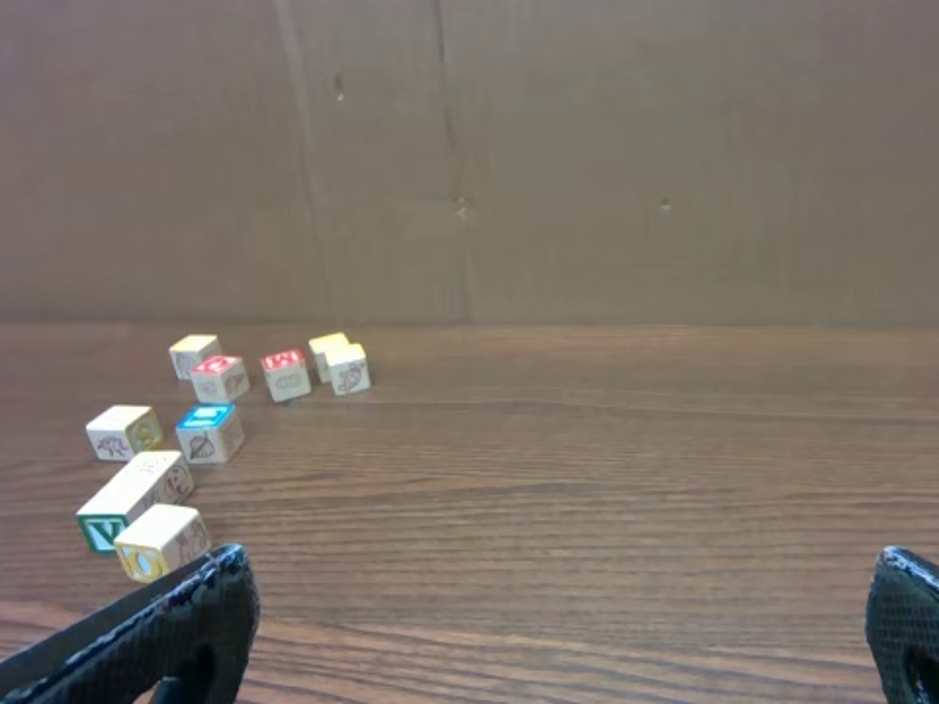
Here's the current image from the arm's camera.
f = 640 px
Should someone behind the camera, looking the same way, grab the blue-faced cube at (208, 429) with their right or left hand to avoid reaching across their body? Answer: Left.
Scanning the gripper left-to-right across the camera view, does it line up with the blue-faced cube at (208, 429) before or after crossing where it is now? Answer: Before.
